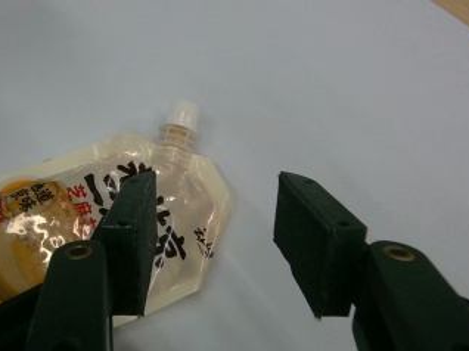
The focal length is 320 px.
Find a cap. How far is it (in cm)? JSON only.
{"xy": [185, 109], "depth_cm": 17.5}
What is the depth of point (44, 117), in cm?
19.1
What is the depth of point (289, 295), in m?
0.157
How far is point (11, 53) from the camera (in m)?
0.210
